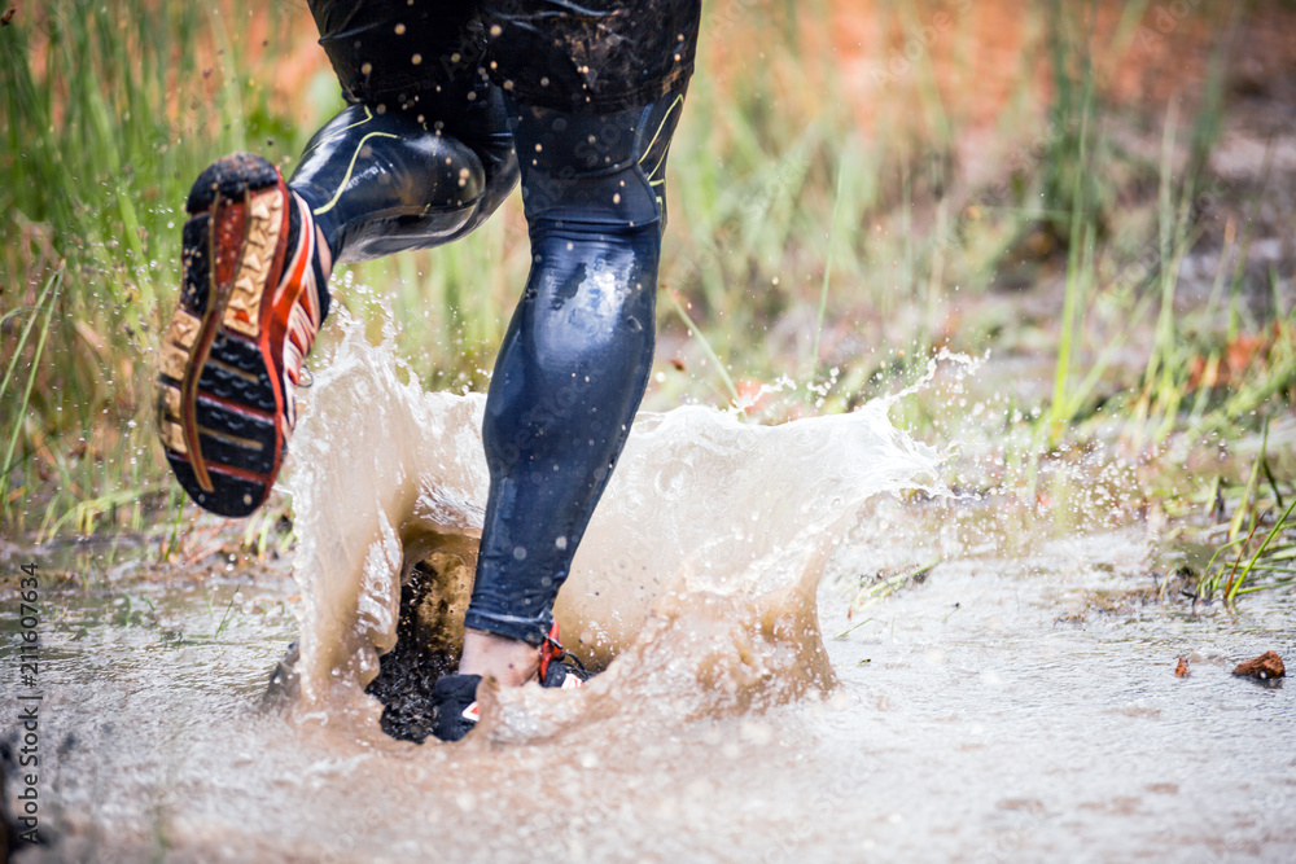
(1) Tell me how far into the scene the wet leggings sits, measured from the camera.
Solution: 1.155 m
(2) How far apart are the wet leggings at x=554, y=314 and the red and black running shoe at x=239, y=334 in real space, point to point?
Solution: 0.247 m
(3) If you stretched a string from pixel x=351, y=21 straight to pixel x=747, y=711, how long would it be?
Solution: 0.663 m
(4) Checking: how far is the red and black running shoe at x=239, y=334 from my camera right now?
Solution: 1.058 m
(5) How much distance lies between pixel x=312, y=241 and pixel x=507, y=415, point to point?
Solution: 0.201 m
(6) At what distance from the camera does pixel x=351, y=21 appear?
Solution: 1.214 m
